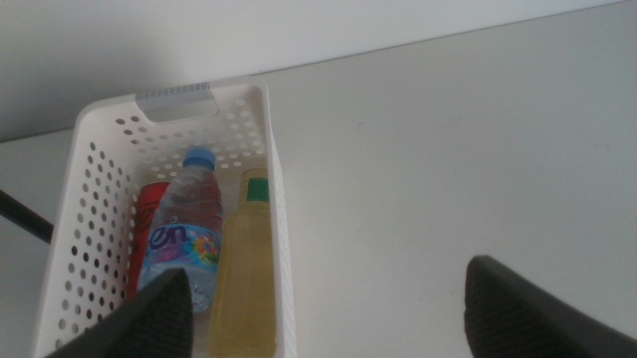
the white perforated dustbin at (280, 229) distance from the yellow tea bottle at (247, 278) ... 6.1 cm
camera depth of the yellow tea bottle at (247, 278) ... 38.7 cm
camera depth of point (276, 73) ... 60.6 cm
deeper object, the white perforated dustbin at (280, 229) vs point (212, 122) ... Point (212, 122)
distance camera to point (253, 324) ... 36.4 cm
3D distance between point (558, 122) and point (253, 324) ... 39.4 cm
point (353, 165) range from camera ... 51.8 cm
